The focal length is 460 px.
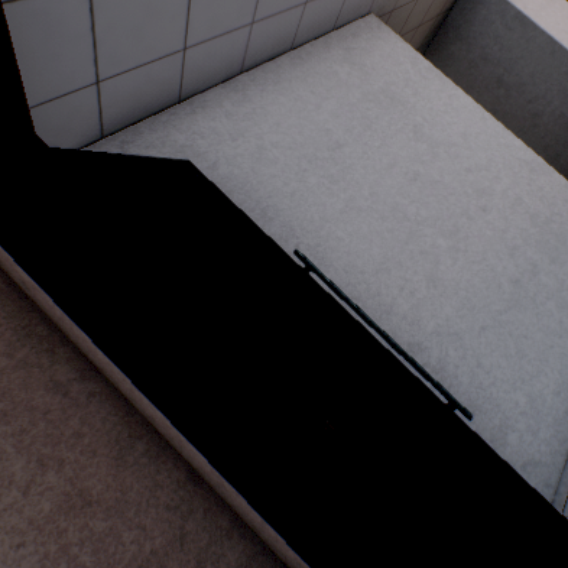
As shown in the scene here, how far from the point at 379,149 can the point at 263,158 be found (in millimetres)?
833

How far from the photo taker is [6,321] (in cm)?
169

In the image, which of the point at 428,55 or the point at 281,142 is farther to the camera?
the point at 428,55

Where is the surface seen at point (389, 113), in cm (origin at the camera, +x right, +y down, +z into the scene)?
(78, -126, 319)

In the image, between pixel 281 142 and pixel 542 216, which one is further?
pixel 542 216

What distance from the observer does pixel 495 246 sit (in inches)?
115

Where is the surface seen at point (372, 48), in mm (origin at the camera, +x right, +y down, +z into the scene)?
(716, -1910, 3463)

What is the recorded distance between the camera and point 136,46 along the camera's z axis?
7.03 ft

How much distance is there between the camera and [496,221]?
302 cm

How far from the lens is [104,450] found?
5.29ft

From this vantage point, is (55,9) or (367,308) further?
(367,308)

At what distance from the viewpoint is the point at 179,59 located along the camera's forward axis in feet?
7.97

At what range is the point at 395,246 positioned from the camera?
8.90 ft

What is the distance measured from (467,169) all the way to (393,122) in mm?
647

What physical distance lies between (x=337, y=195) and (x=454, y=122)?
137 cm

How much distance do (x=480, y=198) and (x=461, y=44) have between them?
142 inches

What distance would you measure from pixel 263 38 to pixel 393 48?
4.35 ft

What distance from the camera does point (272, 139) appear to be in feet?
9.22

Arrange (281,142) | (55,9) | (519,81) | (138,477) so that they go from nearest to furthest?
(138,477)
(55,9)
(281,142)
(519,81)

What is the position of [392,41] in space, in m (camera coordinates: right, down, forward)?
(0.92, -2.05, 3.58)

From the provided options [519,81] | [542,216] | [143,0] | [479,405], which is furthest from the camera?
[519,81]

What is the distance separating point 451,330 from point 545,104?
4.35 m

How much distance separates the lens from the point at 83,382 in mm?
1673
